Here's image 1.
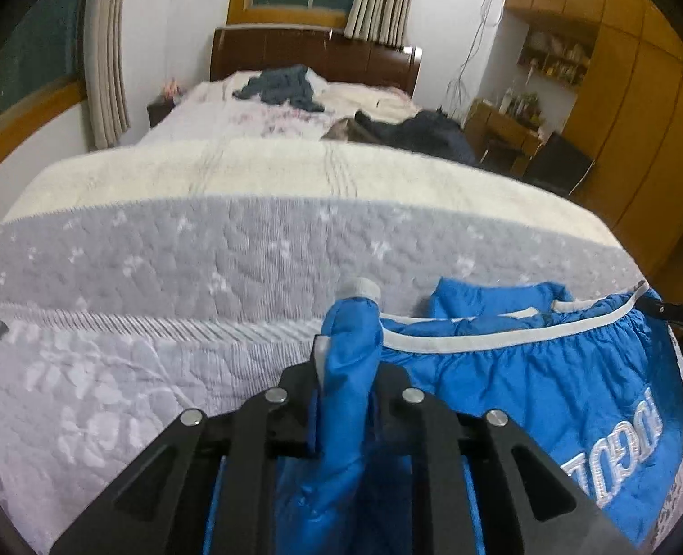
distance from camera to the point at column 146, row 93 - 1.233 m
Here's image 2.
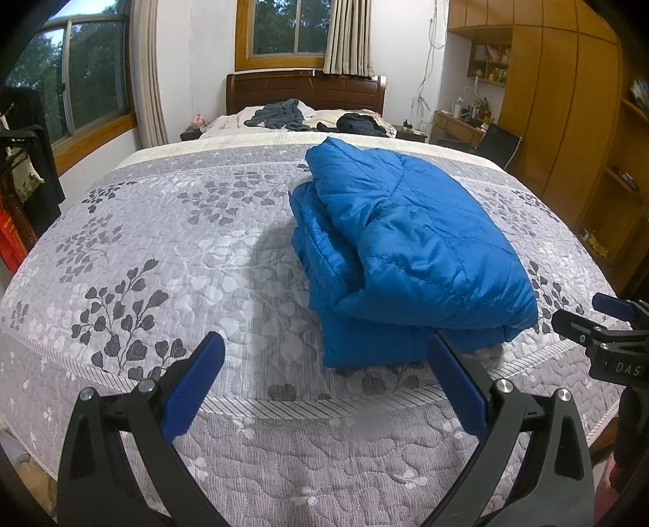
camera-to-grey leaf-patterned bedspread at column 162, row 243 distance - 0.277 m
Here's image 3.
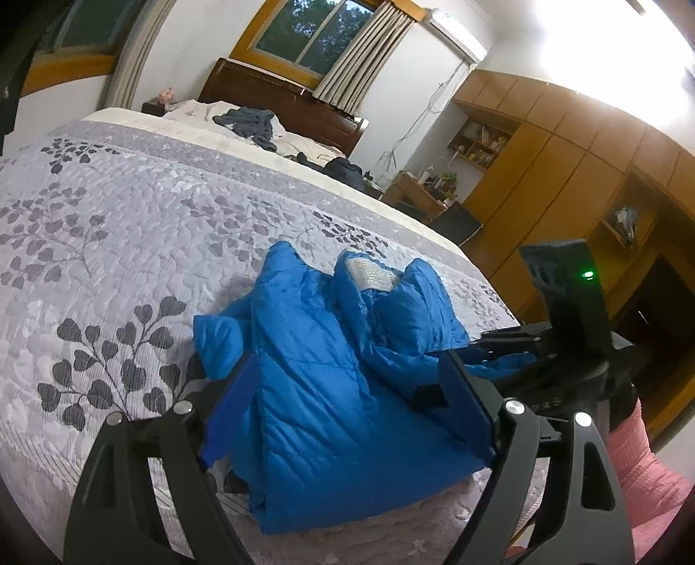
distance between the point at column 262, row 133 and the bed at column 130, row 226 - 1.918 m
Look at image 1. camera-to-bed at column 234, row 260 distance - 0.187 m
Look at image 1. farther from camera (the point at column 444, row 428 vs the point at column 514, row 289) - The point at column 514, row 289
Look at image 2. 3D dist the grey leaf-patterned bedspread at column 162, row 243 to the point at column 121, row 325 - 0.127 m
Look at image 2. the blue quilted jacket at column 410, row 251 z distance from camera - 0.121 m
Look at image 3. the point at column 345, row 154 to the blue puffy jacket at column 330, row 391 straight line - 2.615 m
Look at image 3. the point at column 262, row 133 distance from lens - 1.716 m
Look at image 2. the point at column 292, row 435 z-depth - 0.148 m
